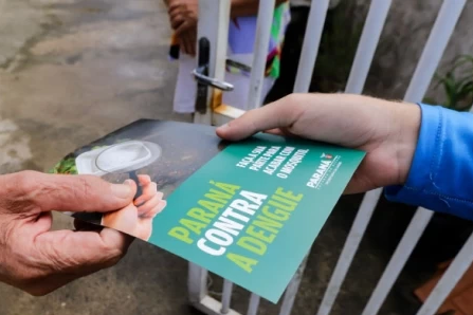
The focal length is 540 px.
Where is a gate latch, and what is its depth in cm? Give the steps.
Pixel: (210, 80)
Edges: (193, 70), (232, 90)
Apparent size = sqrt((232 - 193)**2 + (90 - 70)**2) = 44 px
Physical size ~ 10.0 cm
Distance from the camera = focal length * physical size / apparent size = 540 * 10.0 / 44 = 122.7 cm
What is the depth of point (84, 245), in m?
0.70
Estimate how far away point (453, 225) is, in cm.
163.8
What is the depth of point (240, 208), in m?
0.71
